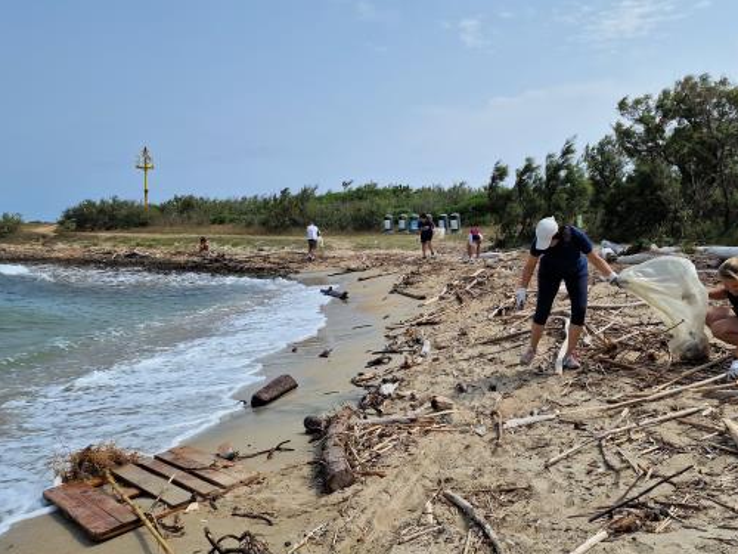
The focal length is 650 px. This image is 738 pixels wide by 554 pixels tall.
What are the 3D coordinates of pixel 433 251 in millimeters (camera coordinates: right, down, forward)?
(2496, -980, 25151)

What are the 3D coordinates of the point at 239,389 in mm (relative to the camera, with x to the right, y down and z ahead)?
(-1772, 1537, 9146)

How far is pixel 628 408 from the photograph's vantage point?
18.9 feet

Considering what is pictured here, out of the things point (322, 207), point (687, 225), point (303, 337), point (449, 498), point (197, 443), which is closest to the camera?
point (449, 498)

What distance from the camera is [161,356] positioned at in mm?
11721

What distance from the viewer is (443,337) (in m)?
10.3

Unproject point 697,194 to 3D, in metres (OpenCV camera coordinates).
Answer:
(10.13, -2.55, 19.61)

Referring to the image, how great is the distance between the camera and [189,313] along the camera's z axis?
17.2 metres

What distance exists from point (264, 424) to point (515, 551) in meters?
4.02

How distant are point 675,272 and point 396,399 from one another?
3336 mm

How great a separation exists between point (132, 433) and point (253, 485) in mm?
2468

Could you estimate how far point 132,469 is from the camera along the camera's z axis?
19.8 ft

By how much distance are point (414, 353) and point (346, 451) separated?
13.3ft

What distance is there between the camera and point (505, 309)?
1104cm

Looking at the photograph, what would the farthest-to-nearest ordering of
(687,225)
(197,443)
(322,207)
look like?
(322,207) > (687,225) > (197,443)

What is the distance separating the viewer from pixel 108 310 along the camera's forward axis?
1809 cm

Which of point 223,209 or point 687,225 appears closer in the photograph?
point 687,225

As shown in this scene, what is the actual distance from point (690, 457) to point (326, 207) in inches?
1544

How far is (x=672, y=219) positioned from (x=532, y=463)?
17344mm

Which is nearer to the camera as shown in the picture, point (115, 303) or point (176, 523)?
point (176, 523)

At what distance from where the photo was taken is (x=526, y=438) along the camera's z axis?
218 inches

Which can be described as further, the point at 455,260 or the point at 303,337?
the point at 455,260

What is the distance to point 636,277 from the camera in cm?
715
